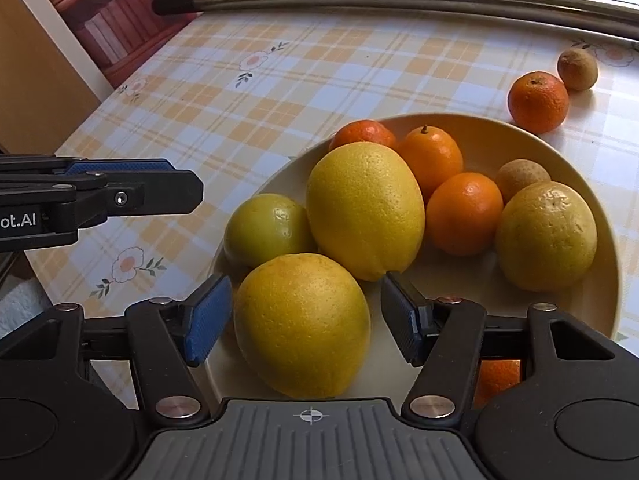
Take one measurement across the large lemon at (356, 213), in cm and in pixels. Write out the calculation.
True size ≈ 5.2 cm
Edges: (310, 232), (420, 189)
Size in pixels = √((420 − 310)² + (232 − 189)²) = 118 px
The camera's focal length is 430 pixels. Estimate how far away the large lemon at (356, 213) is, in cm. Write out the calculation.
Distance from the camera = focal length × true size ÷ size in pixels = 430 × 5.2 ÷ 118 = 18.9 cm
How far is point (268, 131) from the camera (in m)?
0.330
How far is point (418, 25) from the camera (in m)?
0.353
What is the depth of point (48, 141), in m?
1.084
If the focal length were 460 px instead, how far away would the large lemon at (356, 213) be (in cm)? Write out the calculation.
Distance from the camera = focal length × true size ÷ size in pixels = 460 × 5.2 ÷ 118 = 20.3 cm
